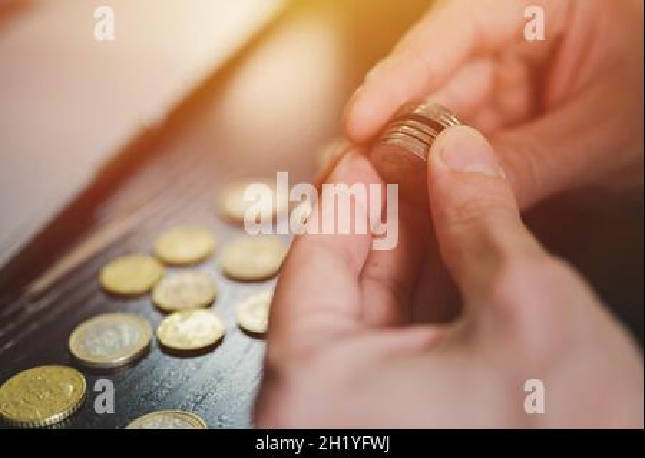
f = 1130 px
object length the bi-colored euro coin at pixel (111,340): 2.3 cm
